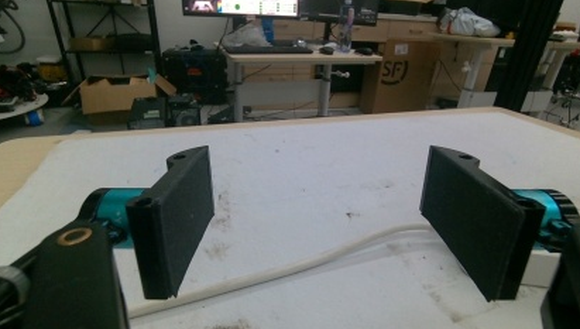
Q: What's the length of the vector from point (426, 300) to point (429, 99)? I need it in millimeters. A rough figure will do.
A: 2998
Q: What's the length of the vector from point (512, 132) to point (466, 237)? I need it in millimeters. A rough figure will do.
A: 561
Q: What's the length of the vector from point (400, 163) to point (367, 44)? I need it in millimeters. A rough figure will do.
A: 2553
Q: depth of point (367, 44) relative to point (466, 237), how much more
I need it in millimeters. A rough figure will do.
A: 2576
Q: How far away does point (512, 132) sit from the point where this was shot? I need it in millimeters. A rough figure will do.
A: 527
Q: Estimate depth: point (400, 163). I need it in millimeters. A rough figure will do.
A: 395
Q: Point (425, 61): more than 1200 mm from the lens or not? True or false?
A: True.
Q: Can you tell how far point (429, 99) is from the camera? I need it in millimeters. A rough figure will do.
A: 2856
